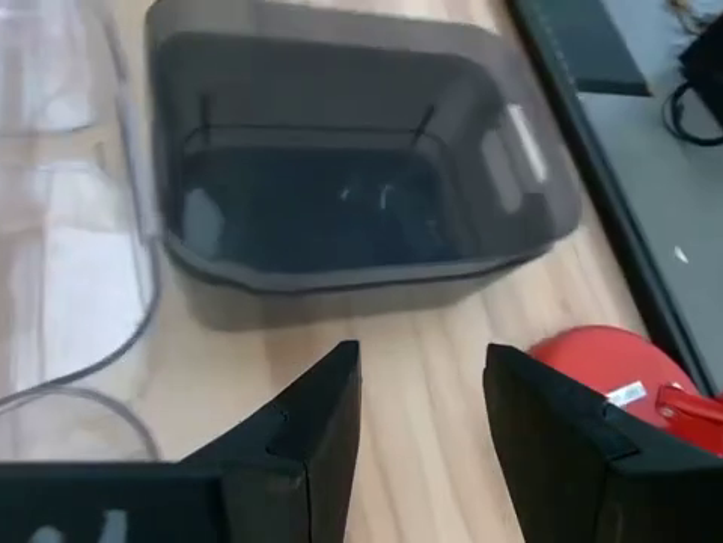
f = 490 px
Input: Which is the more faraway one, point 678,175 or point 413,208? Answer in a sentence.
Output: Point 678,175 is the farther one.
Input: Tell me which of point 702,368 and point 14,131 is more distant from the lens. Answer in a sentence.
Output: Point 702,368 lies farther out.
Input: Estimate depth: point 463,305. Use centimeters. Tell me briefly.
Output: Around 32 centimetres.
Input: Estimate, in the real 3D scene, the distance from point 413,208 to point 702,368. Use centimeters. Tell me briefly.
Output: Roughly 24 centimetres in a straight line.
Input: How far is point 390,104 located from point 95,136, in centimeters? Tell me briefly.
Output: Just about 18 centimetres.
